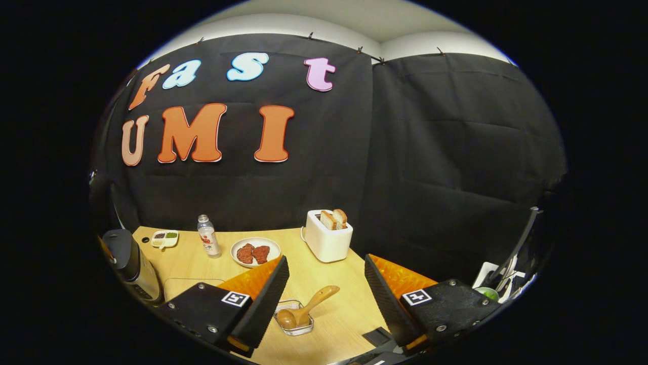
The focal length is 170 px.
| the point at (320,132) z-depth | 85.3 centimeters |
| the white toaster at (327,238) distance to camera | 53.5 centimeters |
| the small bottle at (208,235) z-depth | 45.5 centimeters |
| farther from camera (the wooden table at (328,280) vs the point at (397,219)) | the point at (397,219) |
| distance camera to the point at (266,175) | 78.6 centimeters |
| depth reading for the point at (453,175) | 56.5 centimeters |
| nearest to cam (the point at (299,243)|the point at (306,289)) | the point at (306,289) |
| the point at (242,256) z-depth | 52.0 centimeters |
